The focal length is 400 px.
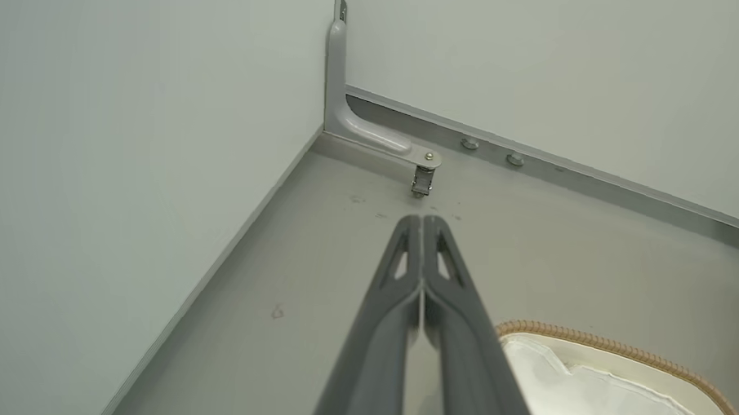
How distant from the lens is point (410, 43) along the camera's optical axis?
0.658m

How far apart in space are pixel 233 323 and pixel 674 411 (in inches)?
20.41

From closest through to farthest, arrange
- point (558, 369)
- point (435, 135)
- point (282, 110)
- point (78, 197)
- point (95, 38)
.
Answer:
point (95, 38) < point (78, 197) < point (558, 369) < point (282, 110) < point (435, 135)

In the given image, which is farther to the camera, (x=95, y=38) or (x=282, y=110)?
(x=282, y=110)

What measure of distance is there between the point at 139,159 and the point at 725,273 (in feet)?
3.056

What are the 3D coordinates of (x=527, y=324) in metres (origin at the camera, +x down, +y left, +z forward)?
(0.120, -0.161, 0.390)

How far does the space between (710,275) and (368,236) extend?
641mm

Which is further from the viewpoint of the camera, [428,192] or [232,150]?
[428,192]

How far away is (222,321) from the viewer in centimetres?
51.4

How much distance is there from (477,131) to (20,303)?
0.666 meters

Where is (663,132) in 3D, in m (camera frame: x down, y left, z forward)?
(-0.127, -0.493, 0.613)

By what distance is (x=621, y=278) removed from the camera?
2.086ft

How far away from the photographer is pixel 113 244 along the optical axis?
0.309 m

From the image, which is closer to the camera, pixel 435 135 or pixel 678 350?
pixel 678 350

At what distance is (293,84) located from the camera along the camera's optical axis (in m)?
0.508

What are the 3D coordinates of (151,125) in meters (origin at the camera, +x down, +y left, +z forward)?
(-0.060, 0.158, 0.305)

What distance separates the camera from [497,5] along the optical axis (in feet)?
1.876

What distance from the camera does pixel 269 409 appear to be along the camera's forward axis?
453 mm

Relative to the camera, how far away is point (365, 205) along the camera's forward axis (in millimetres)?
671

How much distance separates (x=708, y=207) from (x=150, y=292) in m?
0.889

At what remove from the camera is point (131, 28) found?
0.840ft

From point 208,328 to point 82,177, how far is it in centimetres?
29.6

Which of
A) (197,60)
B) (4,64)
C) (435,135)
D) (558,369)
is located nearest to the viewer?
(4,64)
